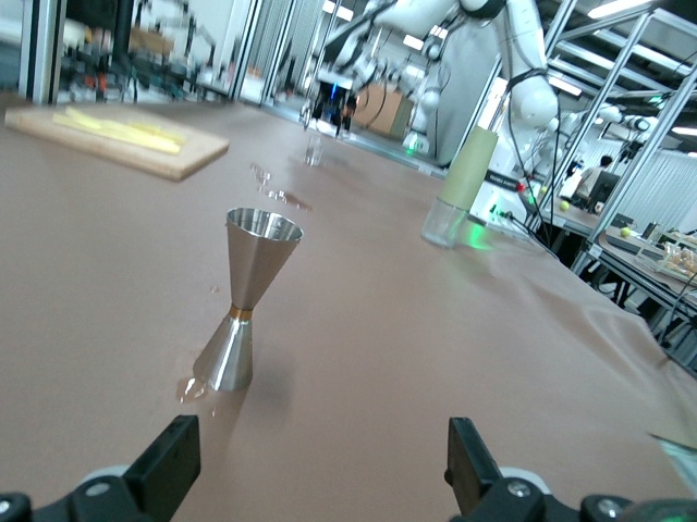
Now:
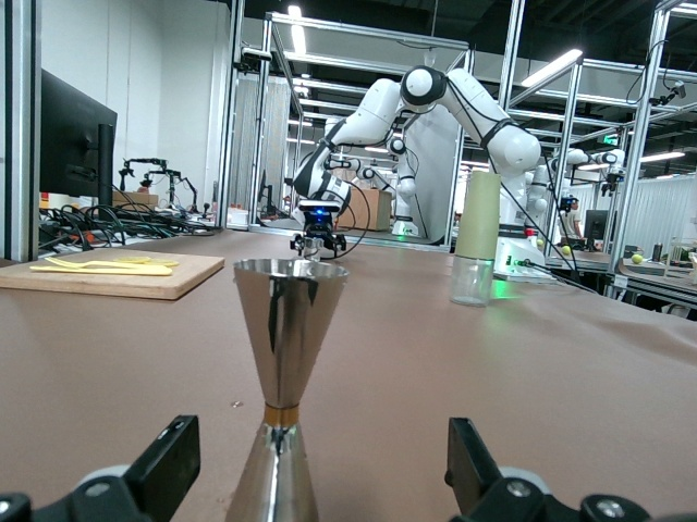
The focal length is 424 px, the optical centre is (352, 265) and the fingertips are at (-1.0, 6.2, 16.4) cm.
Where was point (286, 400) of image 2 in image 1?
[245, 305]
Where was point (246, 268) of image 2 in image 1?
[235, 221]
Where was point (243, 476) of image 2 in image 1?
[209, 342]
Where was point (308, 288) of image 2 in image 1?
[270, 245]
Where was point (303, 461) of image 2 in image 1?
[249, 343]
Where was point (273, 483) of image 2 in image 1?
[227, 351]
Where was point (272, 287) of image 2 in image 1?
[247, 238]
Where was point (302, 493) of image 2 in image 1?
[244, 362]
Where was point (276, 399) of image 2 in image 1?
[239, 303]
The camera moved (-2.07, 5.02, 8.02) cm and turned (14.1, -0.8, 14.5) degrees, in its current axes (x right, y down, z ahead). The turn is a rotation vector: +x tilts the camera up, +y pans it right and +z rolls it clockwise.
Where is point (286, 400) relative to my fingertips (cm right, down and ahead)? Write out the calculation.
Same point in image 1: (245, 305)
Lens distortion: small
Corrected for the turn = (245, 305) rotated by (-14.1, 0.8, -14.5) degrees = (273, 441)
Parallax in y = 441 - 400 = 41 px
Pixels from centre = 441 - 265 = 176 px
Depth = (focal length * move down - pixels from centre * move ahead) / parallax = (424 * 5.02 - 176 * 8.02) / 41 = (2128.48 - 1411.52) / 41 = 716.96 / 41 = 17.5 cm
Right of the camera = (x - centre x) * depth / focal length = (286 - 352) * 17.5 / 424 = -2.7 cm
Down from the camera = (y - centre y) * depth / focal length = (400 - 265) * 17.5 / 424 = 5.6 cm
Offset = (right, down, depth) - fingertips = (-2.7, 5.6, 17.5) - (-1.0, 6.2, 16.4) = (-1.7, -0.6, 1.1) cm
Between the fingers? maybe
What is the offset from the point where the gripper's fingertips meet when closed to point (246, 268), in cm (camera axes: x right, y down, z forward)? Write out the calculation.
Same point in image 1: (235, 221)
Lens distortion: small
Corrected for the turn = (235, 221) rotated by (-14.1, 0.8, -14.5) degrees = (246, 355)
Parallax in y = 355 - 268 = 87 px
Pixels from centre = 355 - 265 = 90 px
Depth = (focal length * move down - pixels from centre * move ahead) / parallax = (424 * 5.02 - 90 * 8.02) / 87 = (2128.48 - 721.8) / 87 = 1406.68 / 87 = 16.2 cm
Right of the camera = (x - centre x) * depth / focal length = (246 - 352) * 16.2 / 424 = -4.0 cm
Down from the camera = (y - centre y) * depth / focal length = (268 - 265) * 16.2 / 424 = 0.1 cm
Offset = (right, down, depth) - fingertips = (-4.0, 0.1, 16.2) - (-1.0, 6.2, 16.4) = (-3.0, -6.1, -0.2) cm
Between the fingers? no
